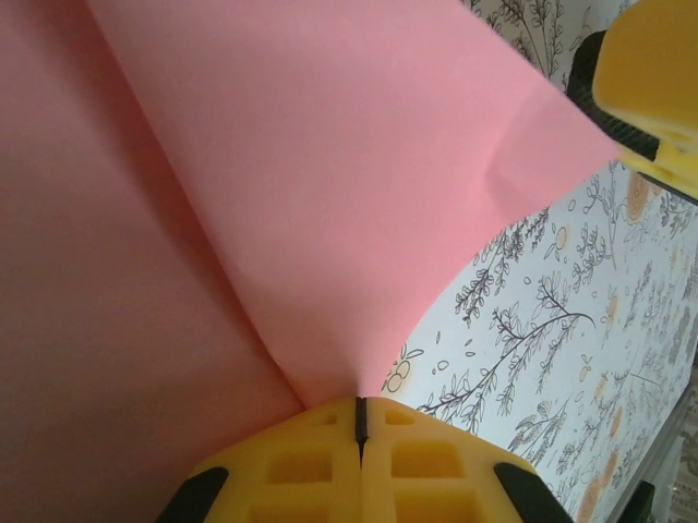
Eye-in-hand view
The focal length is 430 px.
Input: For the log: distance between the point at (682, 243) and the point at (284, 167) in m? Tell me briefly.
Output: My estimate is 0.369 meters.
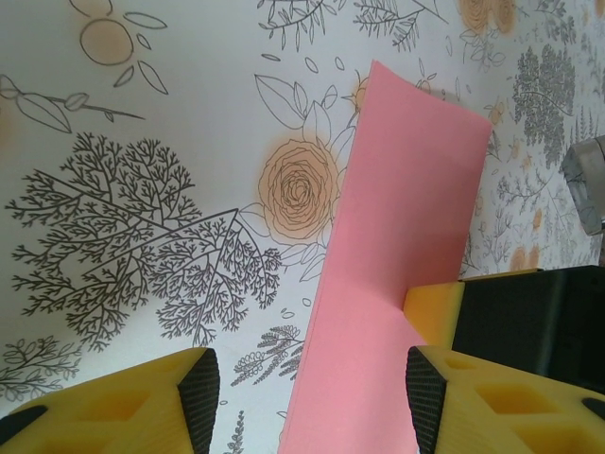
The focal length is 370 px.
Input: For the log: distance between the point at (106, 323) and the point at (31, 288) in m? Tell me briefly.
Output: My estimate is 0.021 meters.
